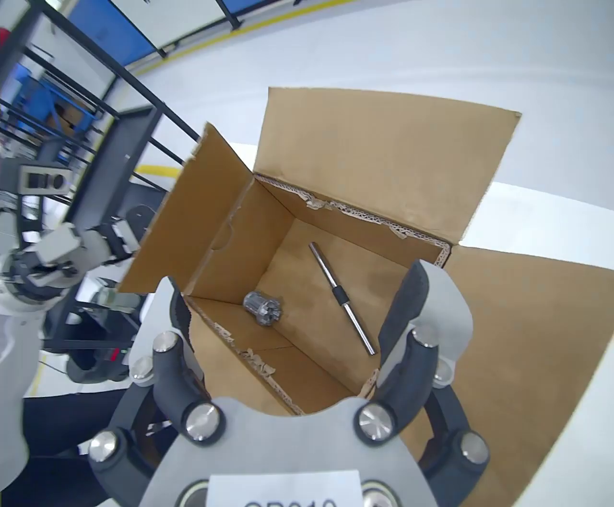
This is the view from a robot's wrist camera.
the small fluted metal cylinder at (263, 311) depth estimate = 40 cm
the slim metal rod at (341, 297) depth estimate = 39 cm
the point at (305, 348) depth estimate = 41 cm
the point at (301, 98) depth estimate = 32 cm
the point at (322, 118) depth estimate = 31 cm
